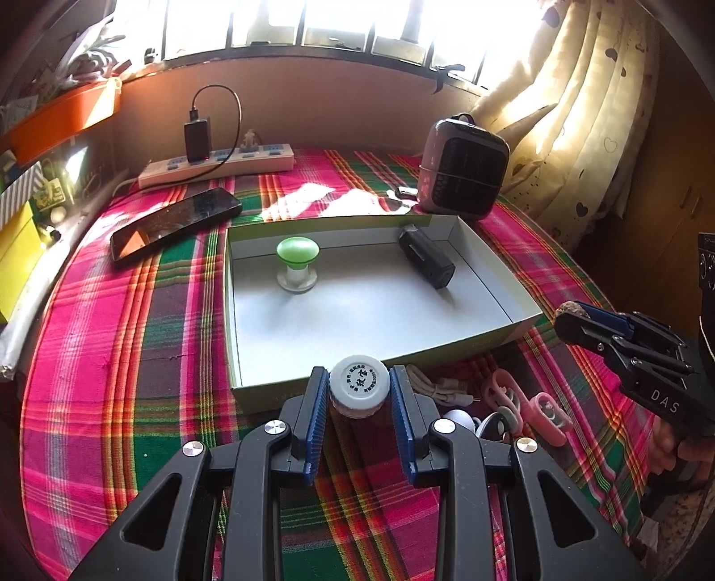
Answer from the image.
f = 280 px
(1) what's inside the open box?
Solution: a green-topped white knob-like thing and a small black oblong object are in the box.
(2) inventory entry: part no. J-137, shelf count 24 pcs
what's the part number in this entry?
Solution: J-137
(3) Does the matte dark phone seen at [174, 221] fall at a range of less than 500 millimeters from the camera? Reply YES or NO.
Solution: YES
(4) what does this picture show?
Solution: a black gripper holding a small white-capped container over a plaid-covered table with a shallow open box on it.
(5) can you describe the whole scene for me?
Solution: a table with a bright plaid cloth sits by a sunny window with a patterned curtain, and various items are spread over it. there's a shallow open box in the middle, with a phone, a power strip and some cables around it. a black gripper reaches in from the bottom, and a second one is held by a hand at the right.
